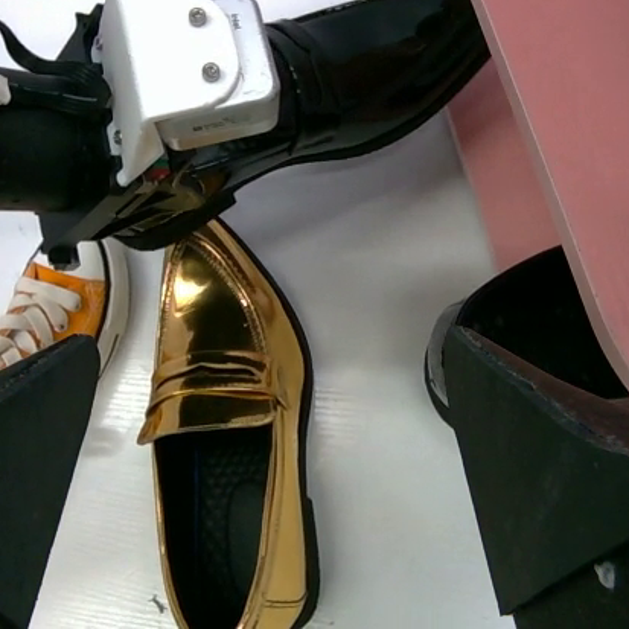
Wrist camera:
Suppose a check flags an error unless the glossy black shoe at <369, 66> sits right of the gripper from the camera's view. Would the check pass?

yes

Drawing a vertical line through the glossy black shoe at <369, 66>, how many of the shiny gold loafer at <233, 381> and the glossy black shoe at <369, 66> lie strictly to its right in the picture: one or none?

none

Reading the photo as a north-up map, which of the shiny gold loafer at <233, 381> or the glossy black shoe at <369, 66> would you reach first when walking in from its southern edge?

the shiny gold loafer

